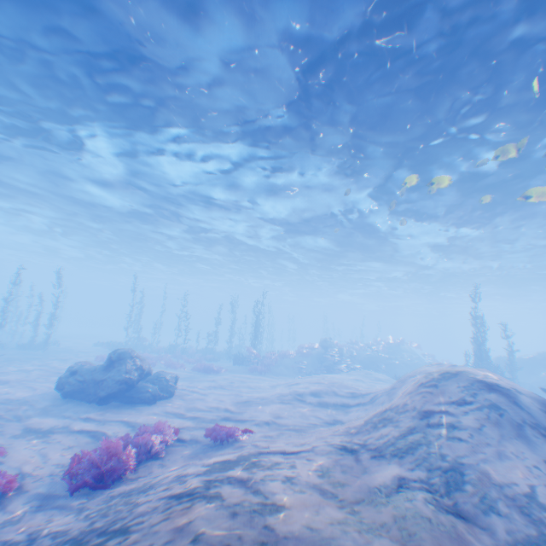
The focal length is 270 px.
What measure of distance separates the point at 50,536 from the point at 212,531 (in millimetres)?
2905

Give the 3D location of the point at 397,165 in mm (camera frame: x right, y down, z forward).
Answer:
(6445, -5521, 14078)

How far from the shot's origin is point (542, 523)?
328 centimetres

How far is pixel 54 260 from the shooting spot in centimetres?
5106

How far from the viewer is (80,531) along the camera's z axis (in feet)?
12.4

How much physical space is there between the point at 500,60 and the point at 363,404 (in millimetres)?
13065

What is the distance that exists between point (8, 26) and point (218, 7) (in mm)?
7239

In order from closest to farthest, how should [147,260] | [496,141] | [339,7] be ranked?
[339,7]
[496,141]
[147,260]

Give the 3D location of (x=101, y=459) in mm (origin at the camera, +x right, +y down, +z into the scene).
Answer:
(-4011, 4372, 6402)

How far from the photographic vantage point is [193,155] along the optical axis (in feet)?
48.9

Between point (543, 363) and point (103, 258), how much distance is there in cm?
5746

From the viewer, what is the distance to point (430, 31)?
795cm

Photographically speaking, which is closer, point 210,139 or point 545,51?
point 545,51

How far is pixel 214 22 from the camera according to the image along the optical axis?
325 inches

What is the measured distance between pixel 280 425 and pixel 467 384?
20.7 feet

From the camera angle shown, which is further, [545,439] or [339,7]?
[339,7]

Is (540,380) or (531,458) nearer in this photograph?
(531,458)

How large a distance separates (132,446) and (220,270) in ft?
127

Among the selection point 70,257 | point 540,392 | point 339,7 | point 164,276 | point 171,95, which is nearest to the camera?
point 339,7

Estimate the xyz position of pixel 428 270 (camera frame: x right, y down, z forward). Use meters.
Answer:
(18.62, -0.36, 32.66)

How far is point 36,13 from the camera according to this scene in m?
8.48

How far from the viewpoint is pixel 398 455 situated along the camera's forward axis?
15.5 ft

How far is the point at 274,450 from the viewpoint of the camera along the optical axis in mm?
6043
